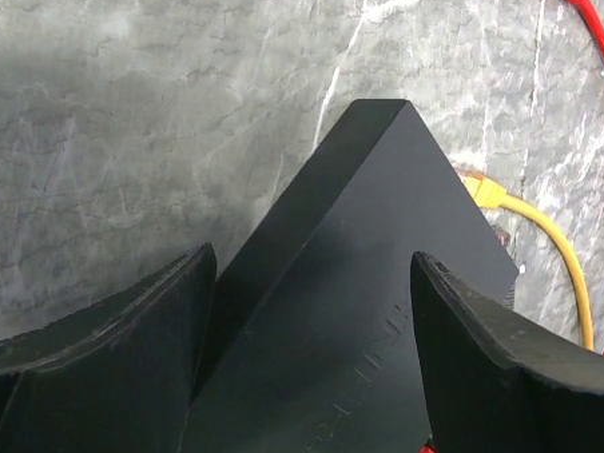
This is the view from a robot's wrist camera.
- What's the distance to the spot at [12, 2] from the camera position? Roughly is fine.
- About 12 cm
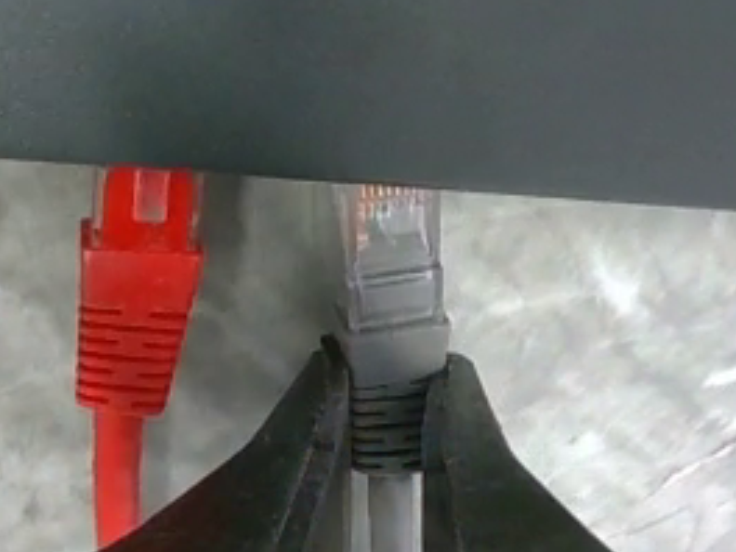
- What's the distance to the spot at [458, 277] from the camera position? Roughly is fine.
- About 15 cm
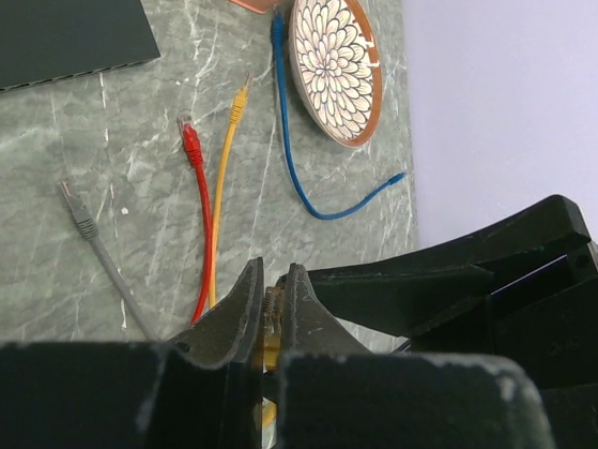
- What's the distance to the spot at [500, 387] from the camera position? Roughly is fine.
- About 3 cm
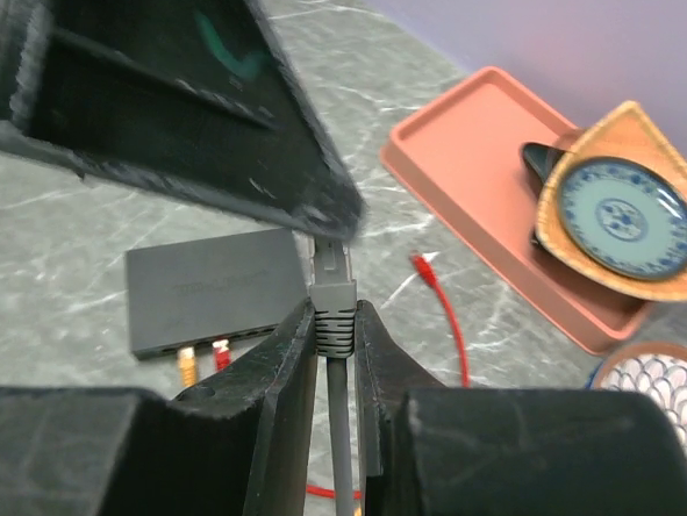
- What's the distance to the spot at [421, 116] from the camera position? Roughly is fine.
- About 55 cm
